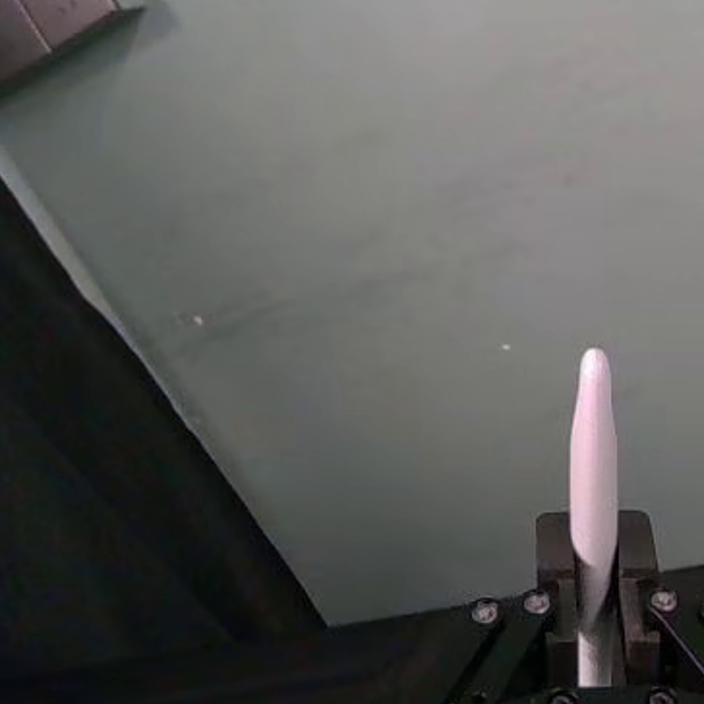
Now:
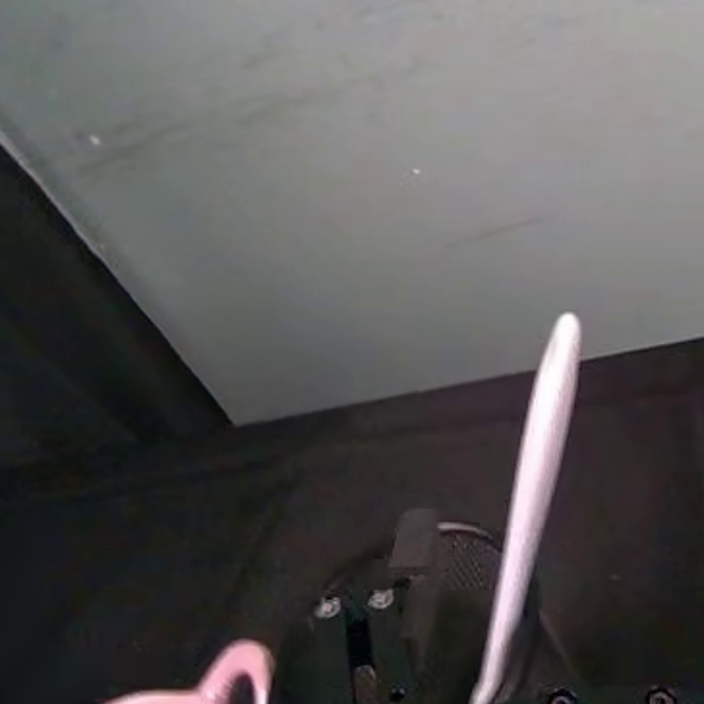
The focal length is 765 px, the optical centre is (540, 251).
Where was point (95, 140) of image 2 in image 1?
[199, 320]
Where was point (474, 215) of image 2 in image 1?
[564, 389]
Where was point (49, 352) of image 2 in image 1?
[139, 530]
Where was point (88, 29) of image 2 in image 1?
[199, 218]
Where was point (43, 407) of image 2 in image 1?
[129, 588]
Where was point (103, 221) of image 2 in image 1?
[199, 396]
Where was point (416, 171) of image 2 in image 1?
[506, 345]
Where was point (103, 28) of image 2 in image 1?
[213, 216]
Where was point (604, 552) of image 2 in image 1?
out of view
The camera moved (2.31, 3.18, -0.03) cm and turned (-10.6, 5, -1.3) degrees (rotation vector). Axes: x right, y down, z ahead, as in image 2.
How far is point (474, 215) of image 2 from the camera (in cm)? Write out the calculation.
Same point in image 1: (564, 389)
Lens distortion: small
Without the rotation = (564, 389) rotated by (10.6, -5, 1.3) degrees = (496, 246)
Disparity in y = 246 - 215 = 31 px
Pixels from centre = 246 - 251 = -5 px
Depth = (focal length * move down - pixels from centre * move ahead) / disparity = (765 * 3.18 - (-5) * (-0.03)) / 31 = (2432.7 - 0.15) / 31 = 2432.55 / 31 = 78.5 cm
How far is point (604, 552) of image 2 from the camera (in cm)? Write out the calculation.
Same point in image 1: out of view, so can't triangulate
Estimated depth ~ 35.7 cm
